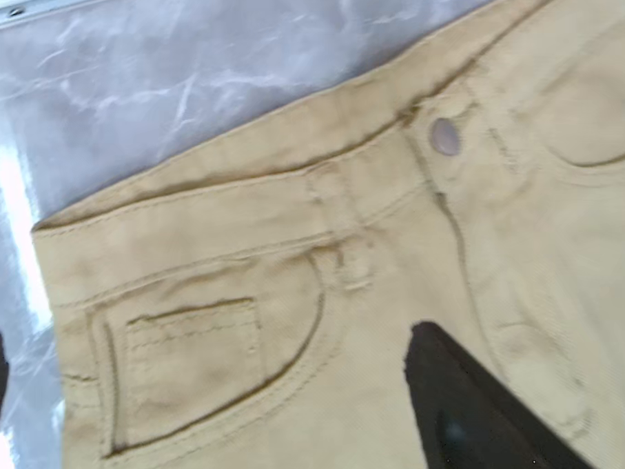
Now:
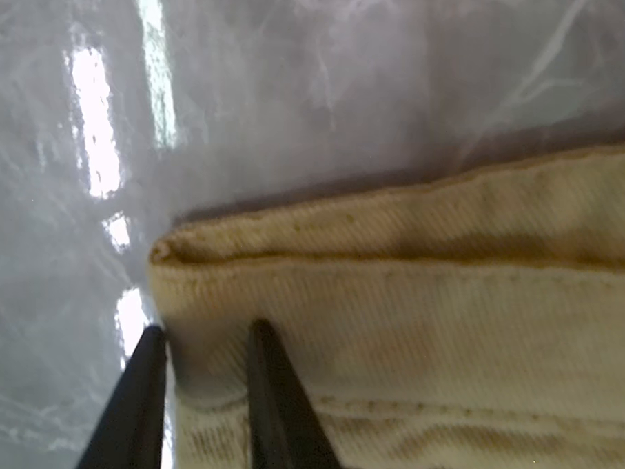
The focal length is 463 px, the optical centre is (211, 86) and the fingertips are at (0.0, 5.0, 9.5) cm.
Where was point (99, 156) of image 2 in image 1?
out of view
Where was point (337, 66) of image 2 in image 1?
[100, 129]
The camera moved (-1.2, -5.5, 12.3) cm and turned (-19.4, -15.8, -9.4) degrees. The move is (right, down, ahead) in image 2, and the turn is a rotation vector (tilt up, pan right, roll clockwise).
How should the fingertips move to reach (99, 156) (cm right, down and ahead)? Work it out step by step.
Same point in image 1: out of view, so can't triangulate
Estimated depth ~ 9.8 cm
Right of the camera = (x - centre x) * depth / focal length = (99 - 211) * 9.8 / 463 = -2.4 cm
Down from the camera = (y - centre y) * depth / focal length = (156 - 86) * 9.8 / 463 = 1.5 cm
Offset = (right, down, depth) - fingertips = (-2.4, 1.5, 9.8) - (0.0, 5.0, 9.5) = (-2.4, -3.5, 0.3) cm
Would closing now pinch that exact spot? no
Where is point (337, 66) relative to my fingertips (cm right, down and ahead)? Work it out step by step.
Same point in image 1: (100, 129)
Lens distortion: small, but non-square pixels can throw off triangulation
Estimated depth ~ 9.0 cm
Right of the camera = (x - centre x) * depth / focal length = (337 - 211) * 9.0 / 463 = 2.4 cm
Down from the camera = (y - centre y) * depth / focal length = (66 - 86) * 9.0 / 463 = -0.4 cm
Offset = (right, down, depth) - fingertips = (2.4, -0.4, 9.0) - (0.0, 5.0, 9.5) = (2.4, -5.4, -0.5) cm
Would closing now pinch that exact spot? no
